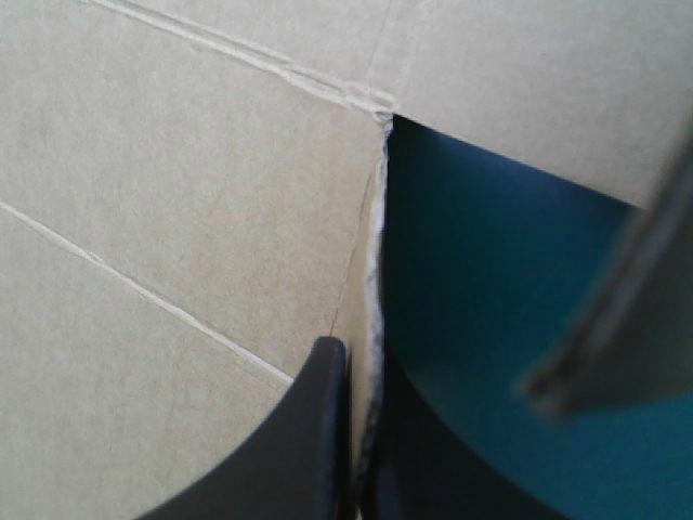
<question>the depth at the surface at (549, 432) (inches)? No need to be exact.</question>
<answer>about 6 inches</answer>
<question>I'd like to know the distance between the surface at (534, 255) and the surface at (459, 417). (in inches) No need to be exact.</question>
<answer>about 2 inches</answer>
<question>Give me the depth of the surface at (412, 146). (in inches) No need to be exact.</question>
<answer>about 6 inches</answer>
<question>For this image, determine the depth of the surface at (534, 255). (in inches) No need to be exact.</question>
<answer>about 5 inches</answer>
